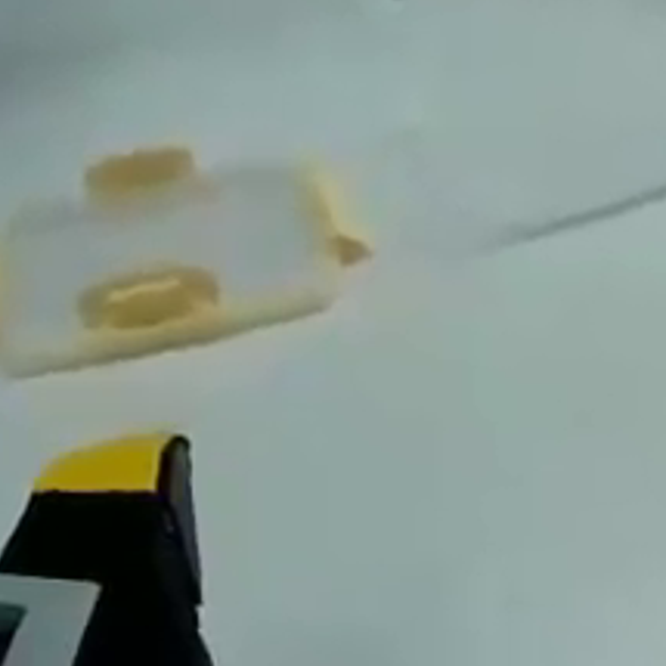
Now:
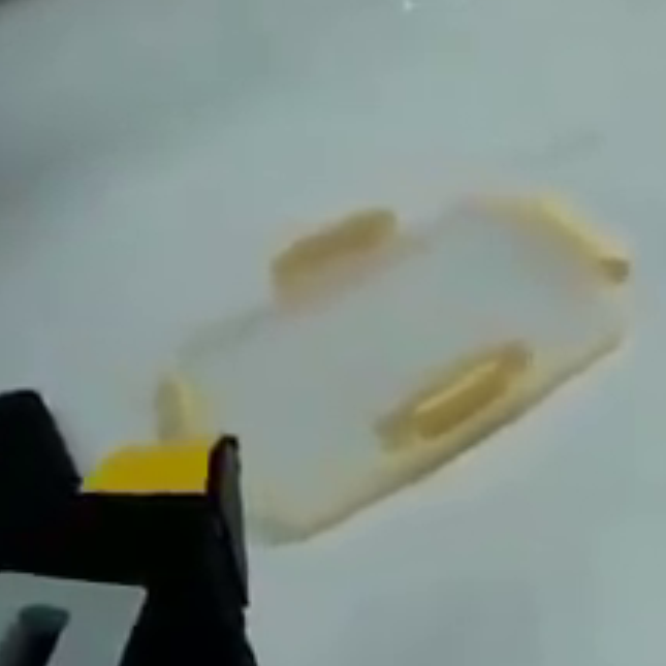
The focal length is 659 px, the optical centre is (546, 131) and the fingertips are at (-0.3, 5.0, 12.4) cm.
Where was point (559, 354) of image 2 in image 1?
[258, 300]
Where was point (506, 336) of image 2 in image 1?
[205, 265]
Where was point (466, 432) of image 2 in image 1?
[156, 335]
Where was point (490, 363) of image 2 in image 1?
[175, 280]
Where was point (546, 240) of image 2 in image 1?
[312, 209]
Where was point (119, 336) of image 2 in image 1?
out of view
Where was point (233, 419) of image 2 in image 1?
[17, 282]
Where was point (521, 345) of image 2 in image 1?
[212, 276]
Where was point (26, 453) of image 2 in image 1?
out of view
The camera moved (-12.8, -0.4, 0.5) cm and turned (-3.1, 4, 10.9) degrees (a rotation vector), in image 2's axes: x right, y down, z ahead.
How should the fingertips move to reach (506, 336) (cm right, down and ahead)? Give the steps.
Match in image 1: (205, 265)
Lens distortion: too large to triangulate
Depth ≈ 25.6 cm
Right of the camera ≈ -1.6 cm
Down from the camera ≈ 8.2 cm
Offset = (right, down, depth) − fingertips = (-1.6, 8.2, 25.6) − (-0.3, 5.0, 12.4) = (-1.3, 3.2, 13.2) cm
Between the fingers? no
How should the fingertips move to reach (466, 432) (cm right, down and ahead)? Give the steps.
Match in image 1: (156, 335)
Lens distortion: too large to triangulate
Depth ≈ 20.9 cm
Right of the camera ≈ -2.8 cm
Down from the camera ≈ 10.3 cm
Offset = (right, down, depth) − fingertips = (-2.8, 10.3, 20.9) − (-0.3, 5.0, 12.4) = (-2.5, 5.3, 8.5) cm
Between the fingers? no
